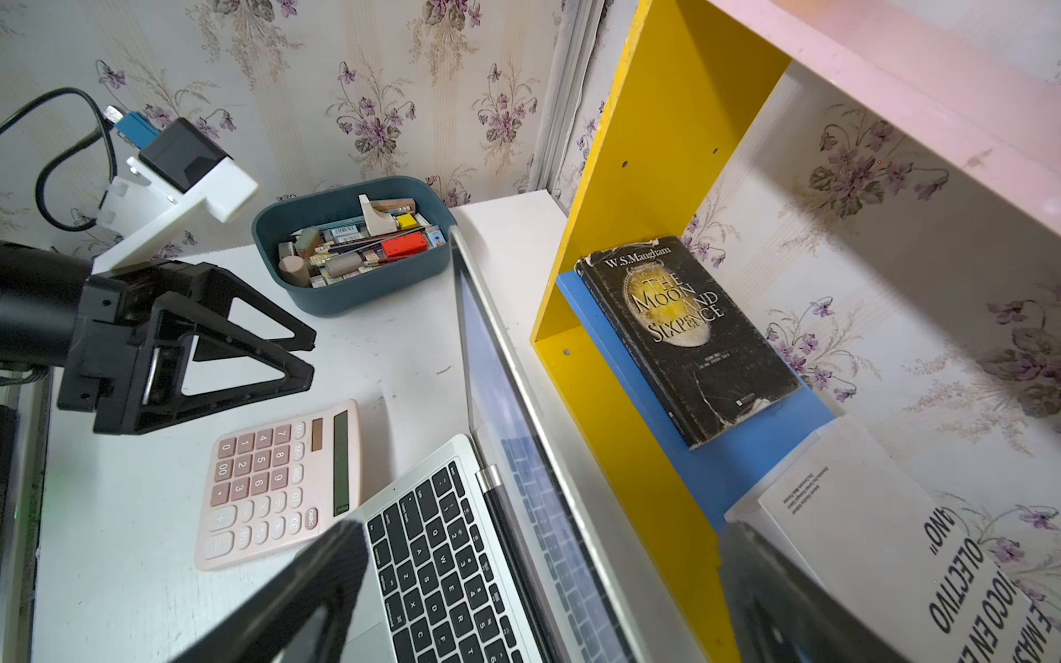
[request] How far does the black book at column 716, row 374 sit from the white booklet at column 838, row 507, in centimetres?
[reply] Roughly 13.0 cm
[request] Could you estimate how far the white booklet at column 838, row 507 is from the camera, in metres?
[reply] Roughly 0.288 m
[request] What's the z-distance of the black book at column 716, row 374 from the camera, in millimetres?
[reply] Roughly 366 mm
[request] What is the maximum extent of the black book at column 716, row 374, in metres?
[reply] Roughly 0.214 m
